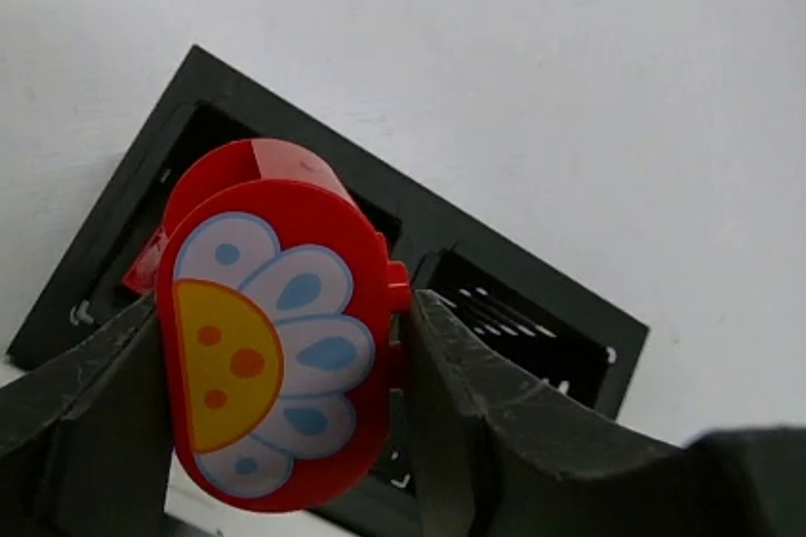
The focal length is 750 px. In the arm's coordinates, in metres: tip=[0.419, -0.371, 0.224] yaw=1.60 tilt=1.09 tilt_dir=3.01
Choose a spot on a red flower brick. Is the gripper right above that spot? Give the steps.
Red flower brick: at (267, 387)
Where the gripper would land: (290, 305)
Gap right in the image ≈ -0.008 m
Gap up in the image ≈ -0.016 m
Image right, in the arm's axes = (cos(yaw), sin(yaw)) = (cos(1.60), sin(1.60)) = (-0.029, 1.000)
Image up, in the arm's axes = (-sin(yaw), cos(yaw)) = (-1.000, -0.029)
Move = gap right × image right + gap up × image up = -0.008 × (-0.029, 1.000) + (-0.016) × (-1.000, -0.029) = (0.016, -0.008) m
Target = tip + move = (0.419, -0.371) + (0.016, -0.008) = (0.435, -0.379) m
Length of the move = √(0.016² + (-0.008)²) = 0.018 m
Lined up (within 0.02 m)? 0.018 < 0.02, so yes
